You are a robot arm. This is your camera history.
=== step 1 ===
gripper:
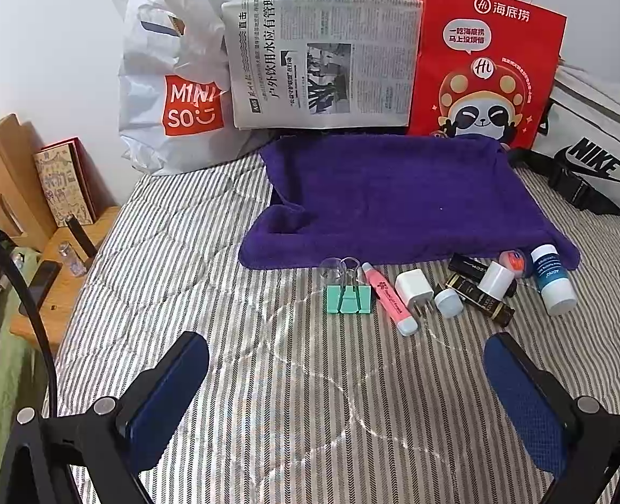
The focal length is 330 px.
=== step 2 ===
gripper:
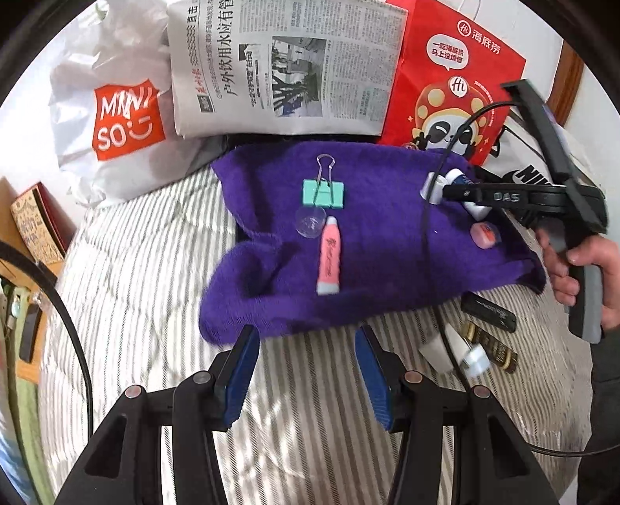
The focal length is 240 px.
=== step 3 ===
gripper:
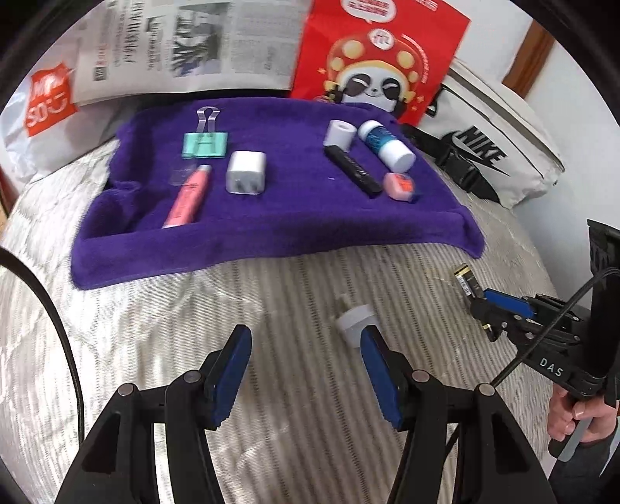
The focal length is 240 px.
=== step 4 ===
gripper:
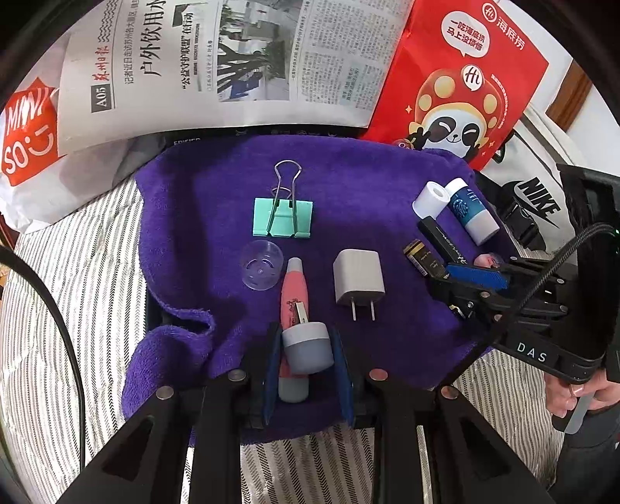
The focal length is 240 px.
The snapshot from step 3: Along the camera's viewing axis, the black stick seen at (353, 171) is 221 mm out.
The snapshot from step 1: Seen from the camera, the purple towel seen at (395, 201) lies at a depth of 399 mm.
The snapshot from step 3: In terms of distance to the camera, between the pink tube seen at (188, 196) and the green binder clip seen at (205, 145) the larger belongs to the green binder clip.
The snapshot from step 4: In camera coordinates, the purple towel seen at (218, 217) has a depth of 165 mm.
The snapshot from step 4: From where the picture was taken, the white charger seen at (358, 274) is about 138 mm away.
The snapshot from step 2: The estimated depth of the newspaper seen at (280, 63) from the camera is 204 mm.
